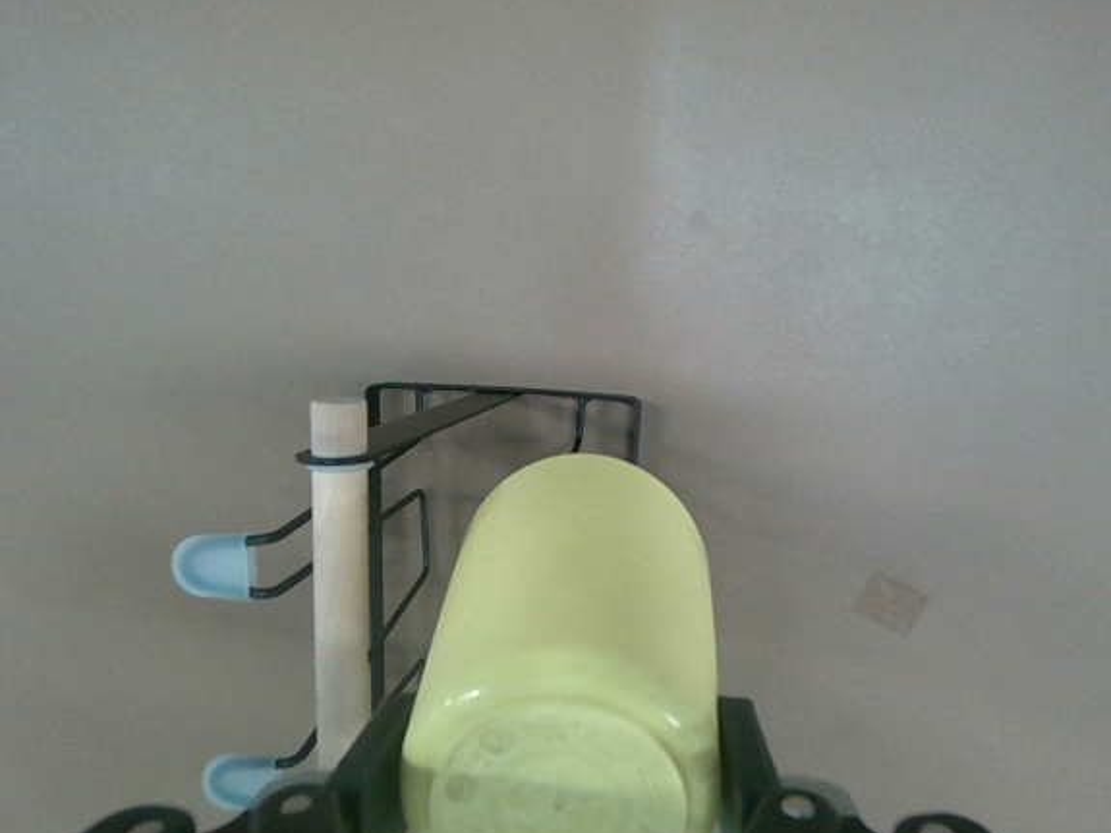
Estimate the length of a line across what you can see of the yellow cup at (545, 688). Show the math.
Physical size ≈ 5.5 cm
Opposite edges: (420, 688), (715, 688)
Size in the image = 715 - 420 = 295 px
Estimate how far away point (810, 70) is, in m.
0.317
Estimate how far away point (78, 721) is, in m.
0.419
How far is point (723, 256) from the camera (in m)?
0.335
